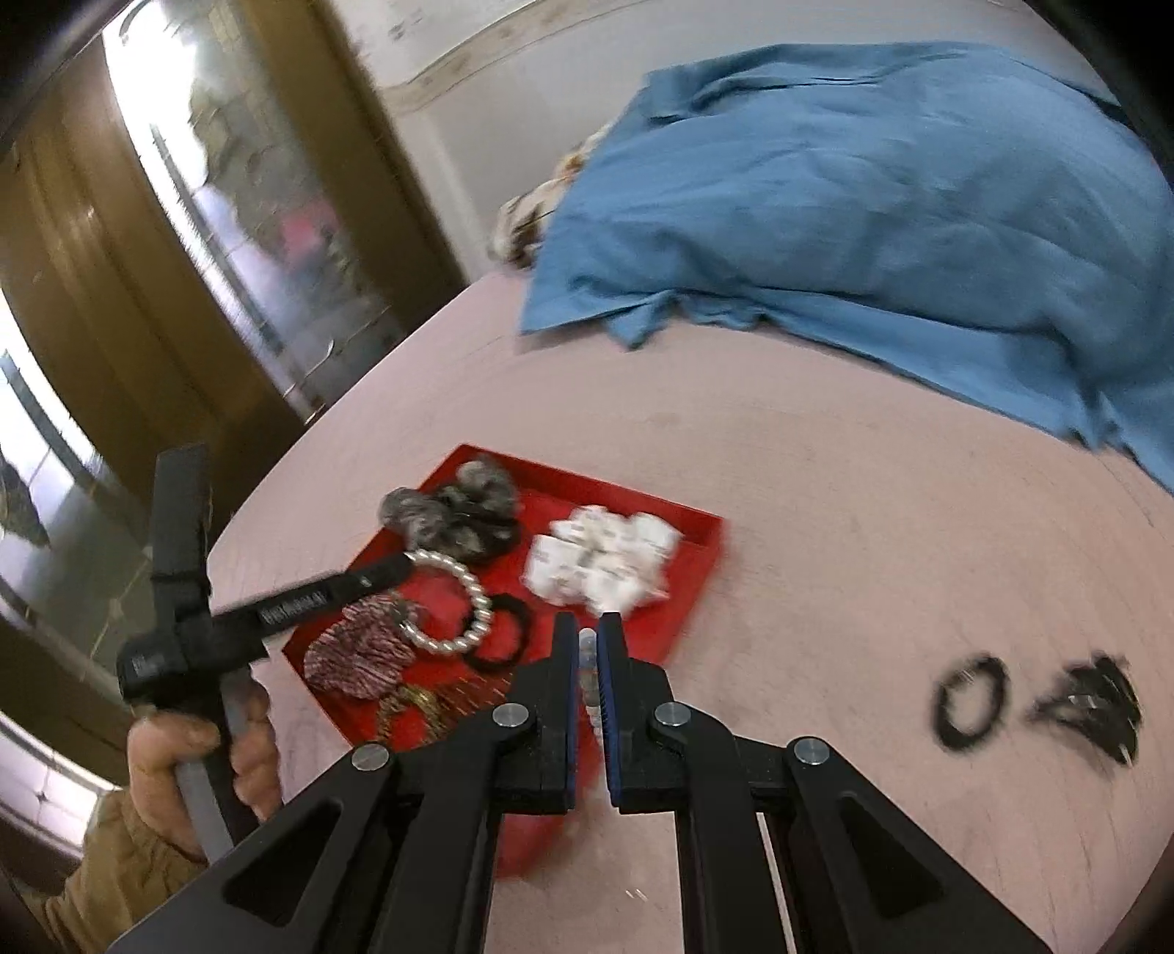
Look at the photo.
Input: From the camera's view, to catch the white scrunchie seen at (602, 558) before it topples sideways into the striped scrunchie seen at (367, 654), put the support on its right or left side?
Output: Left.
Input: If the camera panned right, would the striped scrunchie seen at (367, 654)'s distance from the centre of the view grow?
Output: Yes.
